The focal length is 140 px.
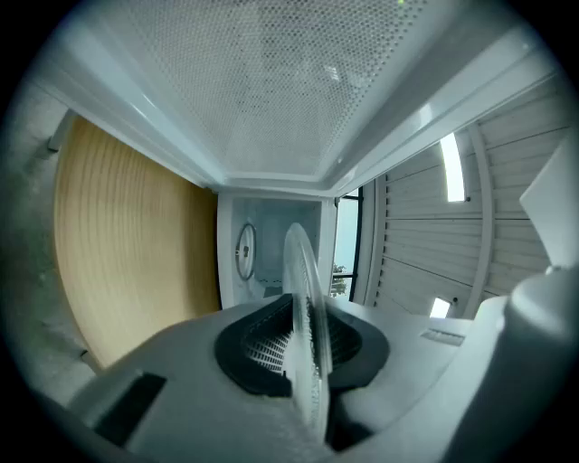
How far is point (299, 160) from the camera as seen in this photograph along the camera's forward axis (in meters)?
0.144

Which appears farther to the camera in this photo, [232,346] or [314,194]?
[314,194]

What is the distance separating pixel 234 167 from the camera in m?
0.159

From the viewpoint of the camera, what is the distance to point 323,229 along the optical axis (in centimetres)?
26.2

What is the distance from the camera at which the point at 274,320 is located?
0.268 feet

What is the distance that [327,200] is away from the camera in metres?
0.255

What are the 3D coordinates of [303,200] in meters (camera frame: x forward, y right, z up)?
(0.248, 0.023, 0.058)

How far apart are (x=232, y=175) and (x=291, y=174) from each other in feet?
0.283

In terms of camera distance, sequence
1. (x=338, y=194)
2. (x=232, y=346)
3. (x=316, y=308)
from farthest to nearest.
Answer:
(x=338, y=194), (x=316, y=308), (x=232, y=346)

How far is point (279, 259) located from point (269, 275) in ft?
0.252

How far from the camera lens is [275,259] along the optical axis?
52.1 cm

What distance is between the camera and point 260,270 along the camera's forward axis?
51.7cm

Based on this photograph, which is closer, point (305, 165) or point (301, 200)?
point (305, 165)

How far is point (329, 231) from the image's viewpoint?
263mm

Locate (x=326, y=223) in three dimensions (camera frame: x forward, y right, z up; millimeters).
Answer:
(261, 69, 15)

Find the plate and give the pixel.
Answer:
(306,316)

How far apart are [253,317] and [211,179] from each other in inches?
6.83

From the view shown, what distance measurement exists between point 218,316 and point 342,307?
80 millimetres
